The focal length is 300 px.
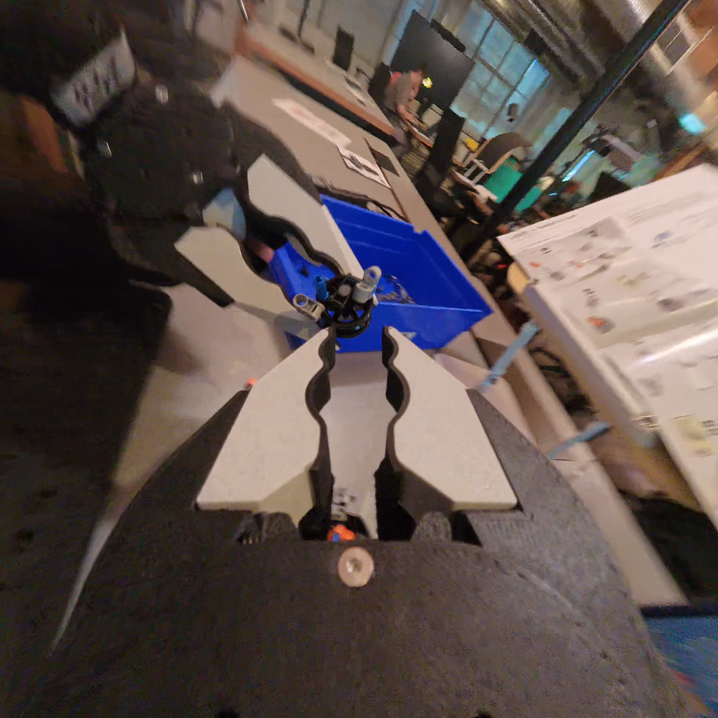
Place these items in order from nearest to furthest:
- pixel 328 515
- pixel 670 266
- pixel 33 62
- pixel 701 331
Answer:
1. pixel 33 62
2. pixel 328 515
3. pixel 701 331
4. pixel 670 266

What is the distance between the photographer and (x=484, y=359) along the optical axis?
0.572 m

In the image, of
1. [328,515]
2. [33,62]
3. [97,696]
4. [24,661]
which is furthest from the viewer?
[328,515]

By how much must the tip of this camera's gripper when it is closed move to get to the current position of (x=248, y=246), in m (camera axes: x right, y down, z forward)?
(-0.075, -0.061, 0.051)

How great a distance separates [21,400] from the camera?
0.192 metres

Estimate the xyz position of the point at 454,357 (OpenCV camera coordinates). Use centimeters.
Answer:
(16.5, -0.3, 52.4)

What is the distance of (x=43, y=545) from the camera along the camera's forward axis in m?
0.160

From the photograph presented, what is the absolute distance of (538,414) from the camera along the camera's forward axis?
1.774 feet

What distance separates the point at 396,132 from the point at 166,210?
4.493 metres

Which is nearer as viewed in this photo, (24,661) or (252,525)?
(252,525)

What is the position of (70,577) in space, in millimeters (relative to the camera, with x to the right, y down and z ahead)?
(-155, 118, 162)

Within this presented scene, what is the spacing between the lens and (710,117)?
15.012 feet

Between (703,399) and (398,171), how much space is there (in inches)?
53.30

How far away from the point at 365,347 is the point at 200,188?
0.274m

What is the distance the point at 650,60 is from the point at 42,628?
683.3cm

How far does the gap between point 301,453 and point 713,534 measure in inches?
61.05

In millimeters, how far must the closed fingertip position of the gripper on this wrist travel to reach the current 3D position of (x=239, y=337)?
221

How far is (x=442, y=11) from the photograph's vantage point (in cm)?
482.6

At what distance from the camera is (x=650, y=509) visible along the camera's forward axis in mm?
1077

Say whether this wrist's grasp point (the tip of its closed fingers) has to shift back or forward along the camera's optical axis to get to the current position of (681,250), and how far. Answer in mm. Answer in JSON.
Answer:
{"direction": "forward", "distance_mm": 200}

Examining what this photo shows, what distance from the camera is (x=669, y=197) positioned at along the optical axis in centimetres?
40.4

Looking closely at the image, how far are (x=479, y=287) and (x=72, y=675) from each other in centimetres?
90.7

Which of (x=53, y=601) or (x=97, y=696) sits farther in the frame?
(x=53, y=601)

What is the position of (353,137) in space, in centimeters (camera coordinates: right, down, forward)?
(-2.2, -97.3, 132.5)

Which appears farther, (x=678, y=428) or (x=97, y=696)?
(x=678, y=428)

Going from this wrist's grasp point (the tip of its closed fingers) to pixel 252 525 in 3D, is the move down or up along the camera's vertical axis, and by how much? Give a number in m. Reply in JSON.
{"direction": "down", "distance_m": 0.049}

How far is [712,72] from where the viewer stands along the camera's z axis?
433.6cm
